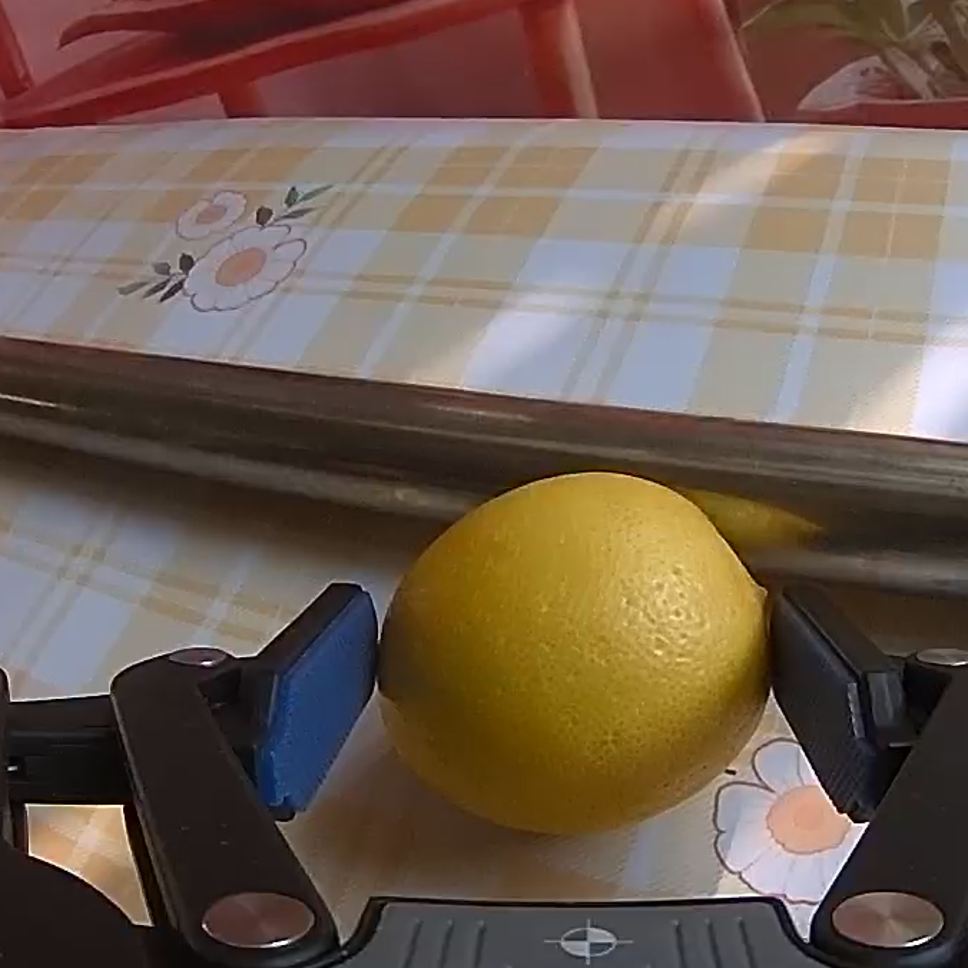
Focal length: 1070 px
- Determine the physical width of the lemon at pixel 572,657. Give it in centimeters.
- Somewhere near 4.9 centimetres.
- Now find how far the long metal rod at pixel 858,509 is from the lemon at pixel 572,657. Give it in centimeters.
- It comes to 7.0 centimetres.
- How far into the scene is the lemon at pixel 572,657, counting from the camera (centimeters)?
- 11.9 centimetres from the camera.
